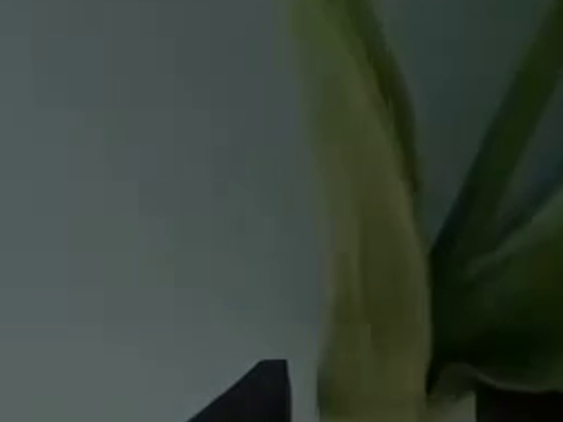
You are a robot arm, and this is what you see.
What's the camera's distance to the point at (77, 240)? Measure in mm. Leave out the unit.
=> 137
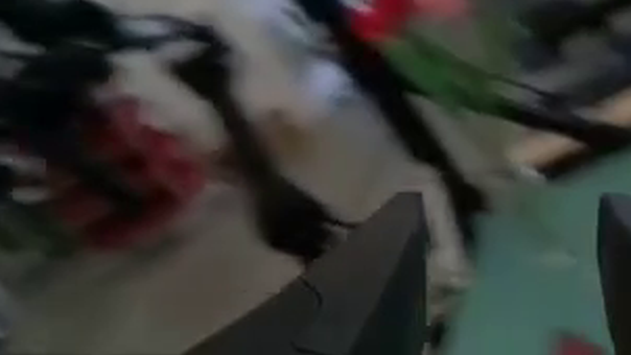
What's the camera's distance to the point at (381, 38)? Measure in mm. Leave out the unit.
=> 658
